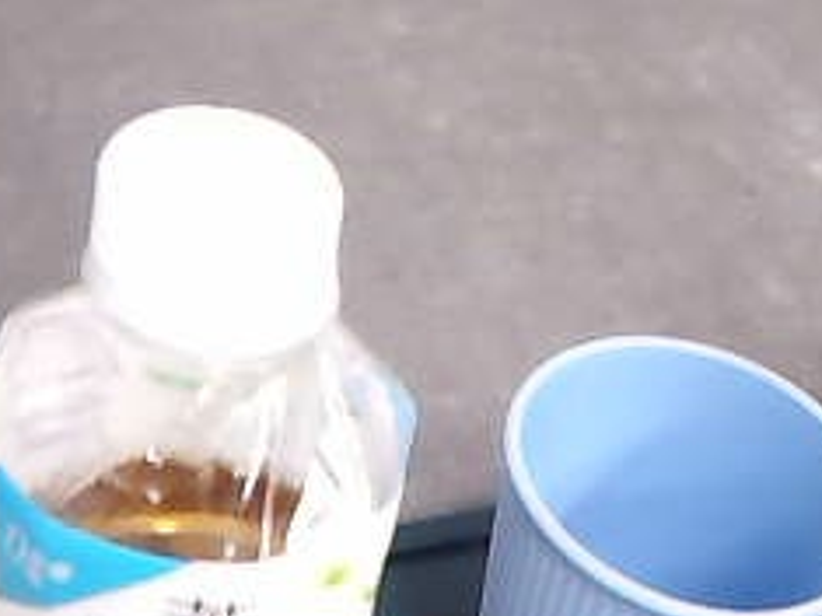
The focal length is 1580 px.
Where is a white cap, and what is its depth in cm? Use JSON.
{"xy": [215, 201], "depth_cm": 19.9}
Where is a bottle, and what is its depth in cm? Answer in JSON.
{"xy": [176, 432], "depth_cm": 21.1}
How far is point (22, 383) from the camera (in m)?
0.215
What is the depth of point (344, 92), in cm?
59.7
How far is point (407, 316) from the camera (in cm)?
52.0
